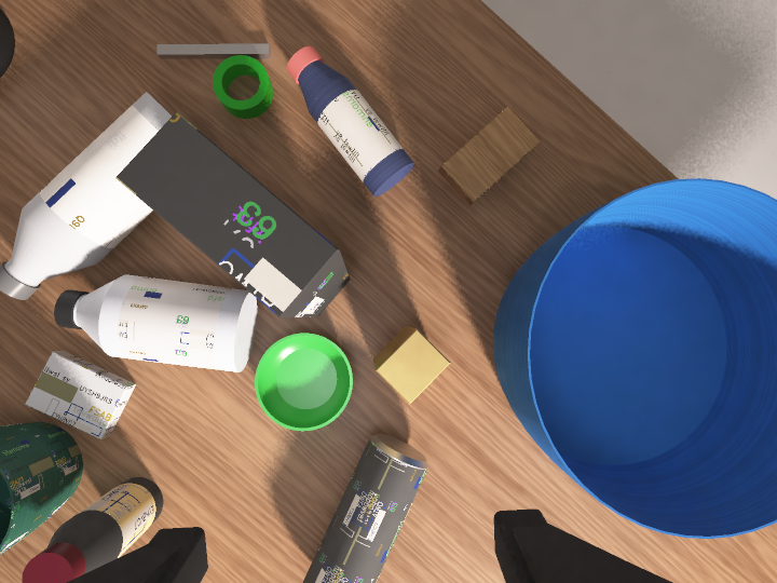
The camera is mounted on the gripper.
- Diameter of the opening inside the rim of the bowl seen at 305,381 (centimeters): 8
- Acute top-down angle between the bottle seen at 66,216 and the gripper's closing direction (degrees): 43
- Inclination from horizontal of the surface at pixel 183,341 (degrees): 20
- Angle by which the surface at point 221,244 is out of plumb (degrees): 90
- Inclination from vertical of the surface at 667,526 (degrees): 0
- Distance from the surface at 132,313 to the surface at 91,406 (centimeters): 11
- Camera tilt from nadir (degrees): 4
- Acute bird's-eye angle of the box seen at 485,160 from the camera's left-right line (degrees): 43
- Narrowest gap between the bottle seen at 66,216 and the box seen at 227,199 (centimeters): 5
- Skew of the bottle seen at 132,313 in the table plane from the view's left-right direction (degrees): 7
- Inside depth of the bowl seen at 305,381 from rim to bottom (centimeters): 2
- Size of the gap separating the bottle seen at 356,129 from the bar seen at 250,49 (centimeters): 3
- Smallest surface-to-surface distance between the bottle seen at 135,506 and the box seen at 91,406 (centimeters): 4
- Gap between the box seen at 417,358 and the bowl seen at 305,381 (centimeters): 2
